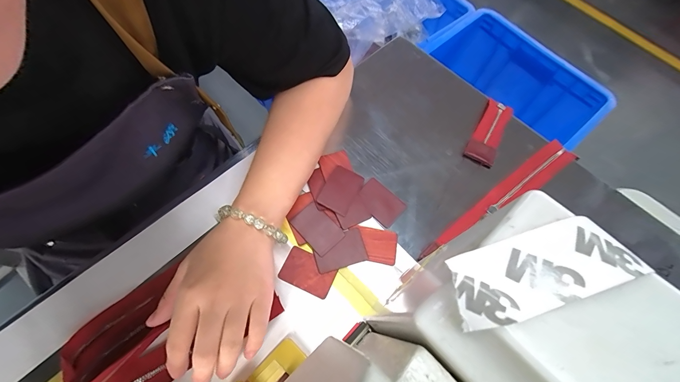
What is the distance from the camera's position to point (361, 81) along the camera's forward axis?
15.79 inches

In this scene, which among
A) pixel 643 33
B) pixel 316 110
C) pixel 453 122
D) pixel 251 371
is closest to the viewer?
pixel 251 371

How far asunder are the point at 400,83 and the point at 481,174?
0.159m

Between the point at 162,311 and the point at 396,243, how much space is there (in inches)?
8.79

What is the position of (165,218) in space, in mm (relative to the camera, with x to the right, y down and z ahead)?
(-198, 32, 346)

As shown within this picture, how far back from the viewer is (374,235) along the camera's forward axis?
319 mm

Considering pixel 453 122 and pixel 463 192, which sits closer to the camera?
pixel 463 192

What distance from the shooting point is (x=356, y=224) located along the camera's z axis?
32.3 cm

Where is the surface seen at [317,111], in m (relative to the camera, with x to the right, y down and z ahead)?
(-0.023, -0.081, 0.311)

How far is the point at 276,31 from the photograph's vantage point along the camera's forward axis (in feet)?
0.785

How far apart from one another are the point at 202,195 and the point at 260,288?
157 mm

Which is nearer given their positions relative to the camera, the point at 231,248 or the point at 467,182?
the point at 231,248

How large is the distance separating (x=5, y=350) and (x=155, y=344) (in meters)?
0.129

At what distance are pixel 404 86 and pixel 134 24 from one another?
310mm

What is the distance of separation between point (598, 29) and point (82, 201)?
2436 mm

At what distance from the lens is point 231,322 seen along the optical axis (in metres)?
0.233

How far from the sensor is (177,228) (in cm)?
34.5

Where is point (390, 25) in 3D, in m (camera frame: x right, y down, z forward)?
(0.102, -0.337, 0.619)

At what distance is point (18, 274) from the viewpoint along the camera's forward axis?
2.833 ft

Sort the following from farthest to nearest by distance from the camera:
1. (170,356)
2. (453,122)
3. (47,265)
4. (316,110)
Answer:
(47,265) → (453,122) → (316,110) → (170,356)

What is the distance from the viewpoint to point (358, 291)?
0.300 meters

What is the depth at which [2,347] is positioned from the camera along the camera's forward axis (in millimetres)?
265
